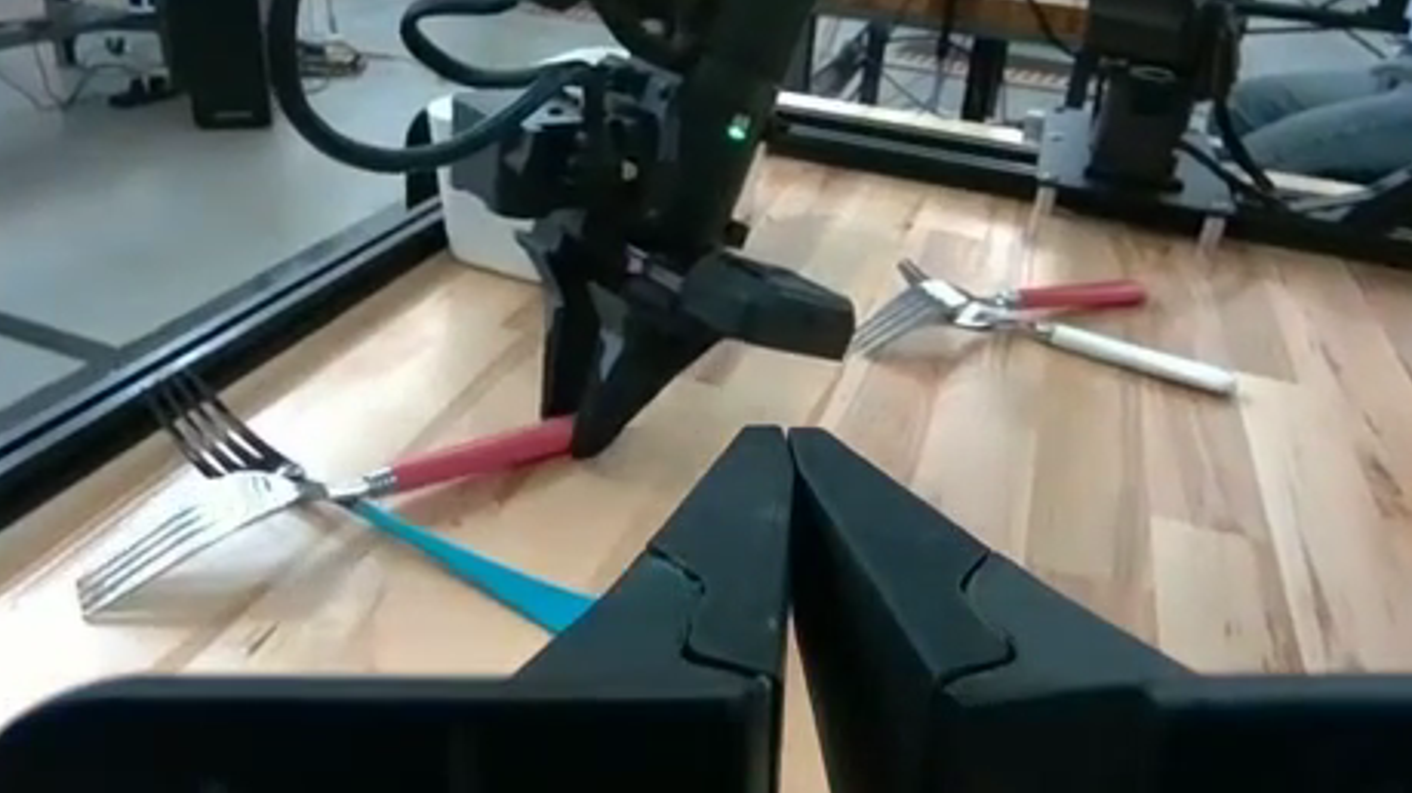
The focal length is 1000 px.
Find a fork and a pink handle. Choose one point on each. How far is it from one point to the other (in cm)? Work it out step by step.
Fork: at (247, 487), depth ≈ 35.4 cm
Pink handle: at (533, 444), depth ≈ 38.1 cm
Difference across the image ≈ 9.8 cm
Depth difference = 38.1 − 35.4 = 2.7 cm
Straight-line distance = √(difference across the image² + depth difference²) = √(9.8² + 2.7²) = 10.2 cm
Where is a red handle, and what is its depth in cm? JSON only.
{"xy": [1102, 293], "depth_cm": 54.2}
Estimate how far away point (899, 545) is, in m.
0.076
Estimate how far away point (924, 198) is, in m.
0.684
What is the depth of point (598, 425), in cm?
38.4
